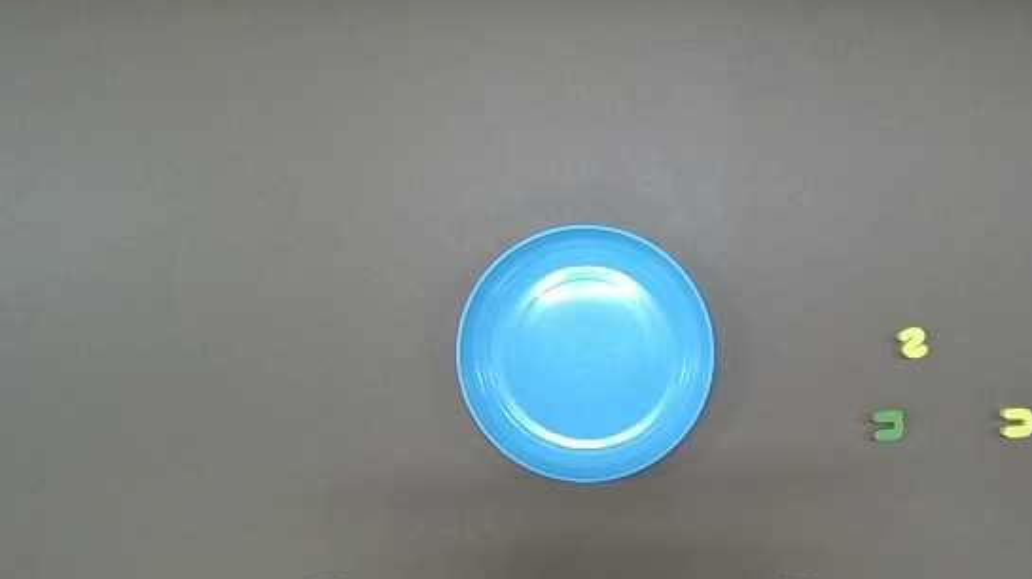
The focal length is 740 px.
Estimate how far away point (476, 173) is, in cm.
58.6
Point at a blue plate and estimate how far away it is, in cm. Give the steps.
Location: (587, 341)
Endpoints: (457, 353), (712, 353)
Size in pixels = 712 − 457 = 255 px
Physical size ≈ 19.7 cm
Distance = focal length × physical size ÷ size in pixels = 740 × 19.7 ÷ 255 = 57.2 cm
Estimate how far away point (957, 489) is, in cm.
58.6
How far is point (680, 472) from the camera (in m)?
0.588
